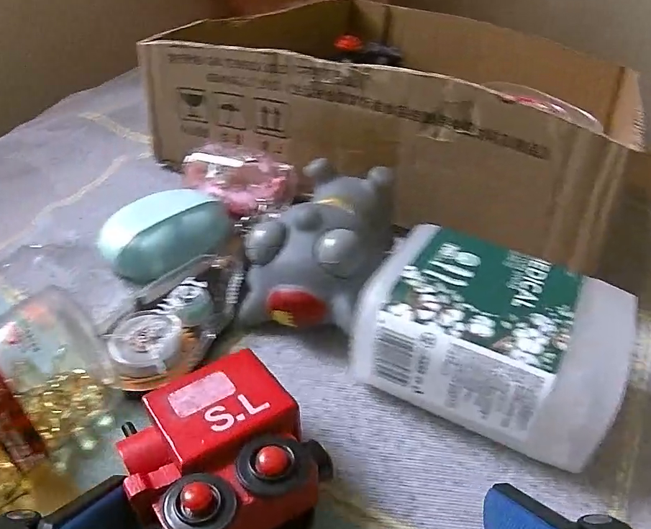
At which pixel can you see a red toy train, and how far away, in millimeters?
(224, 448), 121 millimeters

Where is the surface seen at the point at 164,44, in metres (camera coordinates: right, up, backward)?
(-0.083, 0.119, -0.259)

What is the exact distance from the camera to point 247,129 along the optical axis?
0.868ft

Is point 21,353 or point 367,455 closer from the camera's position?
point 21,353

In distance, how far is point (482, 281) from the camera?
0.539ft

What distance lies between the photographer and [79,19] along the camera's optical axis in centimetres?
60.0

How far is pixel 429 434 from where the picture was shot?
166mm

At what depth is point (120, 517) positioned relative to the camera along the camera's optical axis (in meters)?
0.109

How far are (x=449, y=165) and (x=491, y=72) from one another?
0.246 m

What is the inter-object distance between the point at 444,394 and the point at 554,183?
10.4 cm

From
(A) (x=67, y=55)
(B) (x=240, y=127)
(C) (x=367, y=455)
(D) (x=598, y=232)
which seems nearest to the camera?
(C) (x=367, y=455)

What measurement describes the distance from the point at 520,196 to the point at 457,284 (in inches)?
2.91

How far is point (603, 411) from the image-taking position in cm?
13.0

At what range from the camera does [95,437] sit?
6.18 inches

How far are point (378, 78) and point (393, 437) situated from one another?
0.475 feet

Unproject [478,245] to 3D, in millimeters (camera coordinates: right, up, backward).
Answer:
(53, 8, -182)

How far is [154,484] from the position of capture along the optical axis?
0.377ft

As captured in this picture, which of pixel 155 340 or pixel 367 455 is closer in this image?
pixel 367 455
